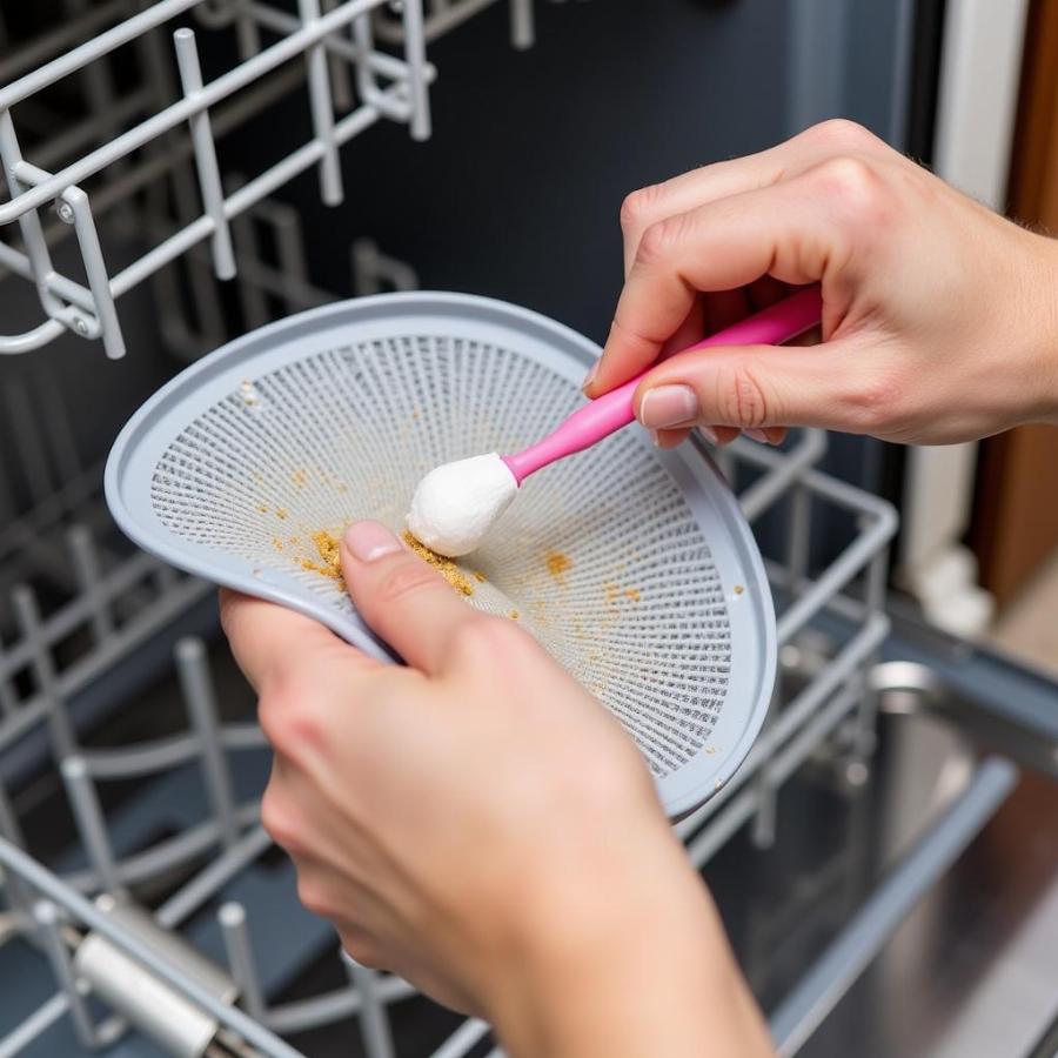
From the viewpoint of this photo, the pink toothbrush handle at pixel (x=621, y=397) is 75 centimeters away.
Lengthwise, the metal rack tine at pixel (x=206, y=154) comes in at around 7 centimeters.
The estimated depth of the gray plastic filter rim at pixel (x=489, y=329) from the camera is 79 centimeters.
